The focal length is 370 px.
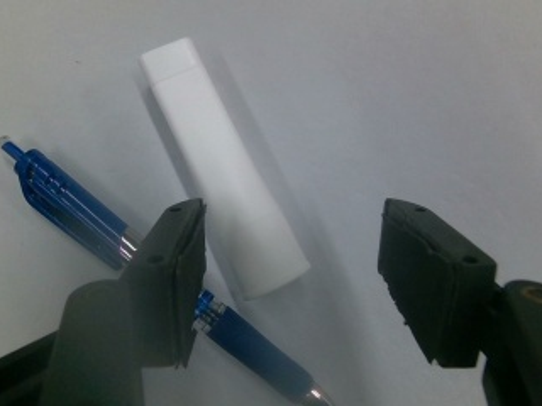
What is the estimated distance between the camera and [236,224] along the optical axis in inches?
4.98

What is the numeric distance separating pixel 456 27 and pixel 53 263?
0.608 ft

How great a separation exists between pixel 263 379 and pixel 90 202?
8.7 cm

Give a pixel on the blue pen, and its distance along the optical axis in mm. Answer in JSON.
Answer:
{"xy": [71, 203], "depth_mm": 122}

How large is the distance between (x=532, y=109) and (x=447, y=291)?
12.7 cm

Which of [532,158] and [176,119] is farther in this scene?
[532,158]

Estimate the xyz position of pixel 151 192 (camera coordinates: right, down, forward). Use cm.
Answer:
(-4.4, -0.4, 13.5)

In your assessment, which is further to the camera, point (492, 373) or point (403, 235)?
point (403, 235)

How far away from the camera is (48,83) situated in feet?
0.446

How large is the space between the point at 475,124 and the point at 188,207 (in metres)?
0.125

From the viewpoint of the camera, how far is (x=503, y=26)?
0.523 feet

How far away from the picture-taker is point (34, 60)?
0.136 meters

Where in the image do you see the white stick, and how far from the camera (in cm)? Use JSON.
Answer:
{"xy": [224, 170], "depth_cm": 12.9}

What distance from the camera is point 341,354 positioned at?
135mm

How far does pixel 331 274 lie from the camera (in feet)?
0.454

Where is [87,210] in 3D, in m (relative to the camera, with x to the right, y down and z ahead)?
(-0.062, 0.003, 0.122)

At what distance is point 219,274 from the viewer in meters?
0.135

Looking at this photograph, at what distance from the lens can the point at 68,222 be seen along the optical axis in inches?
4.81
